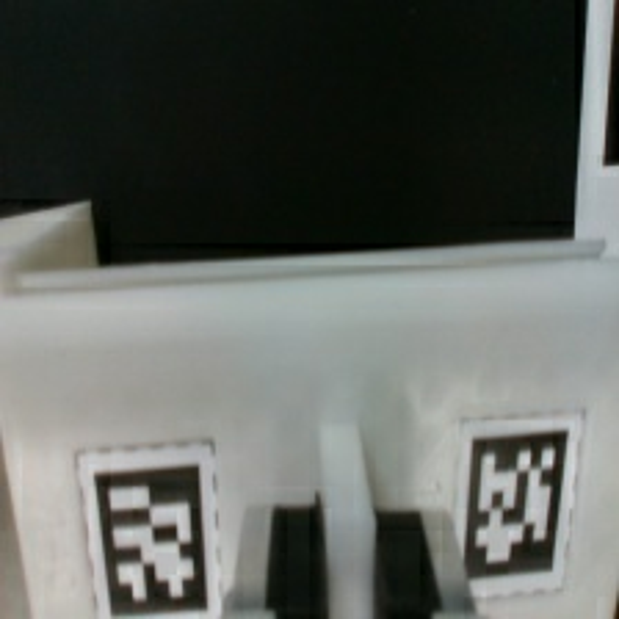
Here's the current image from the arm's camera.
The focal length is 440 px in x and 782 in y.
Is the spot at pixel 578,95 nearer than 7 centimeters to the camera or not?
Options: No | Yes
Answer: No
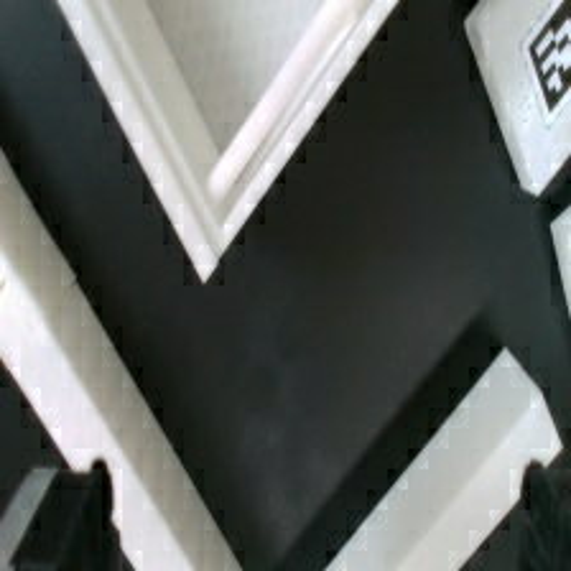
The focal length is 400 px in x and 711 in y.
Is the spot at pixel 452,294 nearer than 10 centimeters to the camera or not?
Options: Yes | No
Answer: No
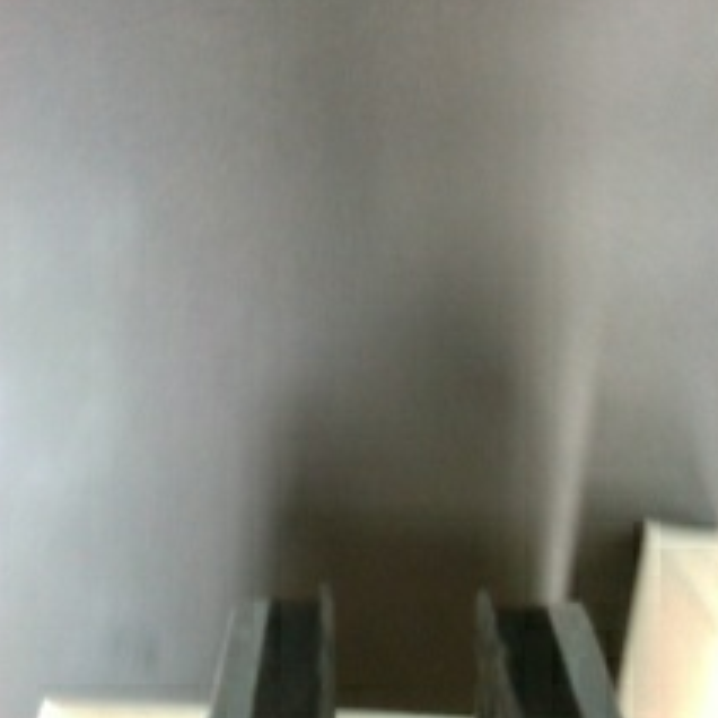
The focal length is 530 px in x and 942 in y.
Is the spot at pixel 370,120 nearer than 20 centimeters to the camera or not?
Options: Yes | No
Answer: Yes
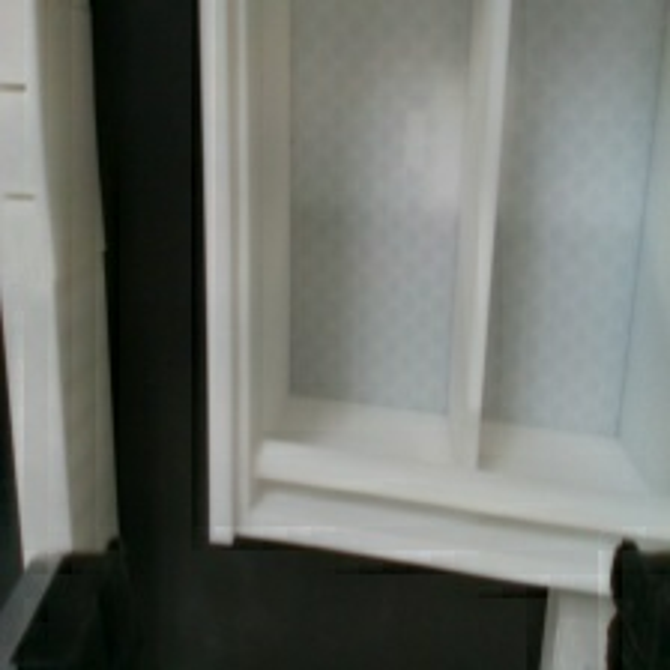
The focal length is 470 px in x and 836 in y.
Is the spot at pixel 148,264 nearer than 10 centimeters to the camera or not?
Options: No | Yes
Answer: No
